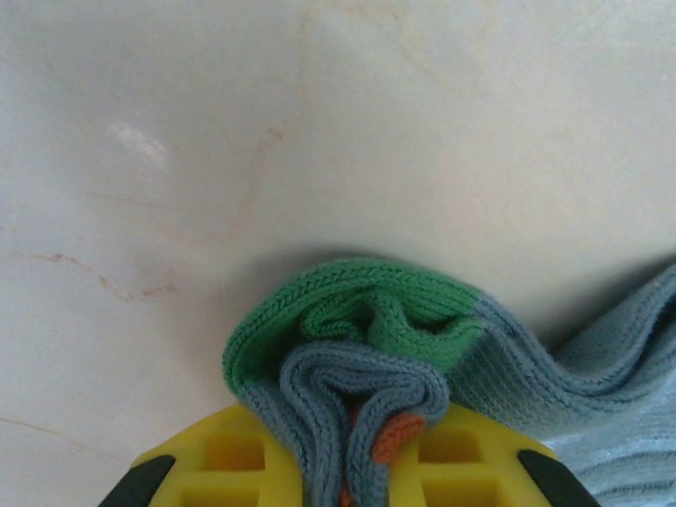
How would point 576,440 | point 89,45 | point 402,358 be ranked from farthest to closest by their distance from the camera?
point 576,440 → point 402,358 → point 89,45

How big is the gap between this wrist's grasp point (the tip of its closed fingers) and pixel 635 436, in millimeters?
67

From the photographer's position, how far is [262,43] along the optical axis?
49 millimetres

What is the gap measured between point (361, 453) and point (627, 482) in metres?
0.086

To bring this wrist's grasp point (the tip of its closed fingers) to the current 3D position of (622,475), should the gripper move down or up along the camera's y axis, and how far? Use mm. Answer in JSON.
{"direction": "down", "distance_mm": 21}

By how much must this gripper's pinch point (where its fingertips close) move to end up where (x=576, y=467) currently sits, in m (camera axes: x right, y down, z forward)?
(0.056, 0.017, 0.006)

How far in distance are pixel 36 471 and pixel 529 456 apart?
0.345ft

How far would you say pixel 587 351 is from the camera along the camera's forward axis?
0.081 m

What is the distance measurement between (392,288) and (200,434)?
0.133ft

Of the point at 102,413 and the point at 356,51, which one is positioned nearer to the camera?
the point at 356,51

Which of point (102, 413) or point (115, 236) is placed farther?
point (102, 413)

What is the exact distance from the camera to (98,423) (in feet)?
0.282

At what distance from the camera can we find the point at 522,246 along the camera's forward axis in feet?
0.217

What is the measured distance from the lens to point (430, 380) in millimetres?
69

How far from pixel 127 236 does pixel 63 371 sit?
0.035 m

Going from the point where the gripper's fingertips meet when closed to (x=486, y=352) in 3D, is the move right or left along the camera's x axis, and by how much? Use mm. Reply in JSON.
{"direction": "right", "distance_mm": 25}

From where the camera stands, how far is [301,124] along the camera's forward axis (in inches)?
2.13

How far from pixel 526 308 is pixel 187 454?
0.203ft

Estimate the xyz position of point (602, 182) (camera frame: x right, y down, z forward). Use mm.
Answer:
(39, -10, 61)

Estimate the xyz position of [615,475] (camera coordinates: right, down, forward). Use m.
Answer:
(0.070, 0.056, 0.104)

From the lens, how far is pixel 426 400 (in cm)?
6.9

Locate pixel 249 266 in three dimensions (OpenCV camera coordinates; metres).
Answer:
(-0.014, 0.002, 0.066)

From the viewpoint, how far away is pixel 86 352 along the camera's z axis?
7.5cm

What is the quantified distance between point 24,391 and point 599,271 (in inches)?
4.26

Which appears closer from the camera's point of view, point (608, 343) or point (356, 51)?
point (356, 51)

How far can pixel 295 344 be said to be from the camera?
0.237 feet

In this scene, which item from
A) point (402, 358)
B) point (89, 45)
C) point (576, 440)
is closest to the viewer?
point (89, 45)
